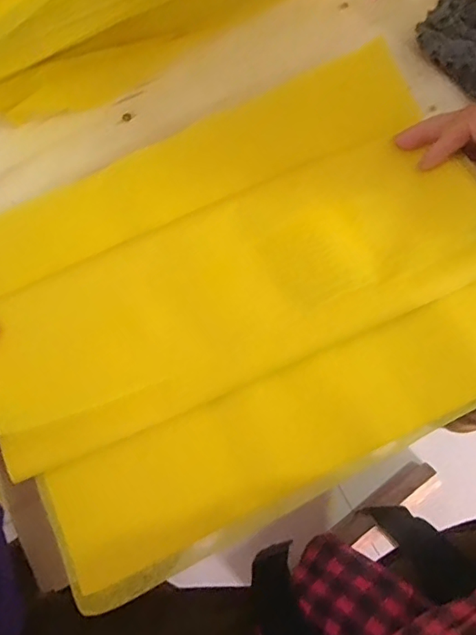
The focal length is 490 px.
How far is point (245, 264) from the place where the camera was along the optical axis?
337mm

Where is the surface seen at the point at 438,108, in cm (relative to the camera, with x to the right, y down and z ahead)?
(16.8, -17.4, 41.3)

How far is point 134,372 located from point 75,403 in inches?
1.69

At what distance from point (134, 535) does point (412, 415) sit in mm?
200

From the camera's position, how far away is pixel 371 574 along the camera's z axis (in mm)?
305

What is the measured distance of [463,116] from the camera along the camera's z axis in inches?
12.54

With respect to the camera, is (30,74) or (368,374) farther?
(30,74)

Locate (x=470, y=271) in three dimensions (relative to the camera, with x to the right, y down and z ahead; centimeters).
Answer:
(15.6, -3.0, 33.0)

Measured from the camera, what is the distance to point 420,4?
42.8 centimetres

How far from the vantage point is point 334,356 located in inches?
13.13

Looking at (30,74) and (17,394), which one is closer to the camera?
(17,394)

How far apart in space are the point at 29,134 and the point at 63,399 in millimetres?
238

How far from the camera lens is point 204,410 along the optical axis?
0.334 meters

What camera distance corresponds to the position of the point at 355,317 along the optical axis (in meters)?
0.333

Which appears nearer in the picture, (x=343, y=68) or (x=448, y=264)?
(x=448, y=264)

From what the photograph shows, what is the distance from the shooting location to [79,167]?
418mm

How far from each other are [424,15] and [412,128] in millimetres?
148

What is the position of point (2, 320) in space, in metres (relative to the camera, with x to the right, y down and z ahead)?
(-0.162, 0.002, 0.344)

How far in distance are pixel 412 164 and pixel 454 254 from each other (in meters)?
0.073

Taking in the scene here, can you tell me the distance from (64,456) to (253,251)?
185 millimetres

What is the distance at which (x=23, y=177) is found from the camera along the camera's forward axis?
417 millimetres
